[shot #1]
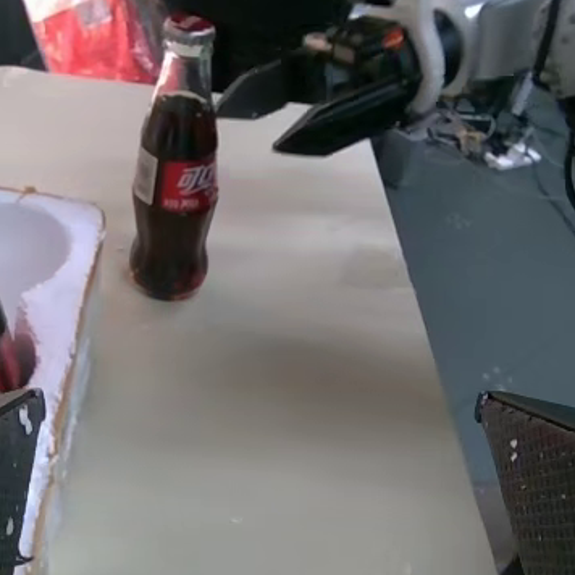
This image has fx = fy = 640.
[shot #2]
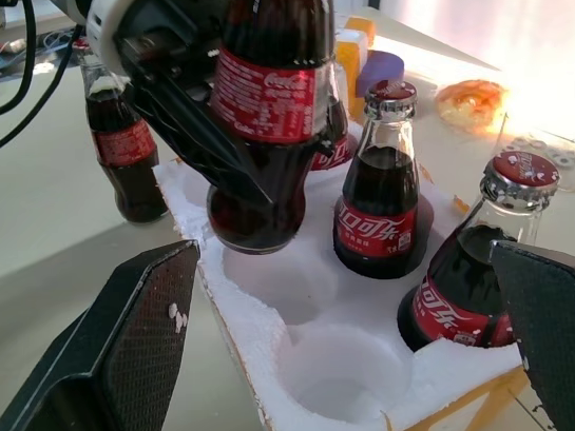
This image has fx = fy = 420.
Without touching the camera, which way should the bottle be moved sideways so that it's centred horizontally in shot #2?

Left.

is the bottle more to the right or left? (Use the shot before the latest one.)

Left.

